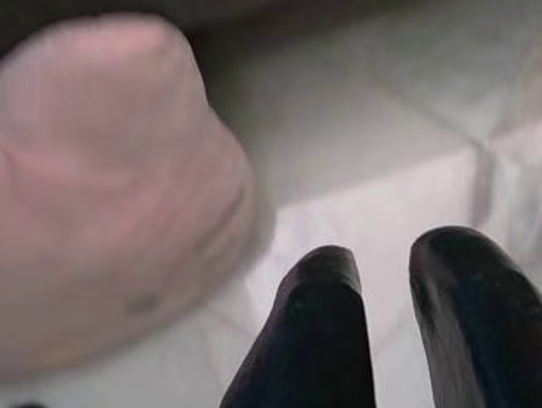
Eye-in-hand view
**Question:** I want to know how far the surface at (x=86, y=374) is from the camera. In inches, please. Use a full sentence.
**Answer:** From the lens, the surface at (x=86, y=374) is about 25.1 inches away.

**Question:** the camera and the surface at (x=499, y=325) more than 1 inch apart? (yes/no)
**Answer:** Yes.

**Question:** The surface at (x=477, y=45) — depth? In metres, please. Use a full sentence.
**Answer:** The distance from the camera to the surface at (x=477, y=45) is 0.690 metres.

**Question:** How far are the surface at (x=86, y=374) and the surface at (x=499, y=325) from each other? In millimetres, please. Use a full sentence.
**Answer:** Going straight from the surface at (x=86, y=374) to the surface at (x=499, y=325) covers 640 millimetres.

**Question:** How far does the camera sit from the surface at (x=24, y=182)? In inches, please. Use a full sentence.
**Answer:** The surface at (x=24, y=182) is at a depth of 15.2 inches.

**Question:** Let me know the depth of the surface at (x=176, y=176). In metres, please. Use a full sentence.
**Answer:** The distance between the lens and the surface at (x=176, y=176) is 0.458 metres.

